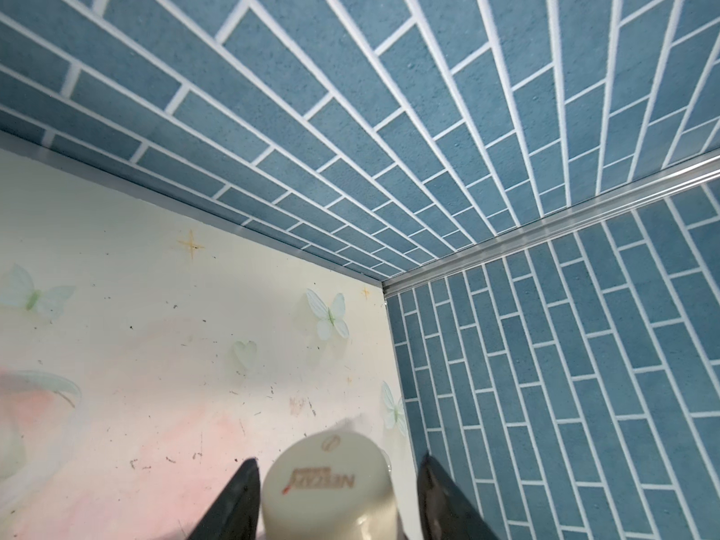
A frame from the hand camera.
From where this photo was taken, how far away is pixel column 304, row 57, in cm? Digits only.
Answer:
25.6
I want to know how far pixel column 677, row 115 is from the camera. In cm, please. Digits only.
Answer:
41.5
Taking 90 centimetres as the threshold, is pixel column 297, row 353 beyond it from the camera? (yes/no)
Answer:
No.
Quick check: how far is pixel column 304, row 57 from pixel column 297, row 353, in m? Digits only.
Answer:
0.331
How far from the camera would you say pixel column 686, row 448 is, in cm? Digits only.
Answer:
46.2
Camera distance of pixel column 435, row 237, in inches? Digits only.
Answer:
23.9
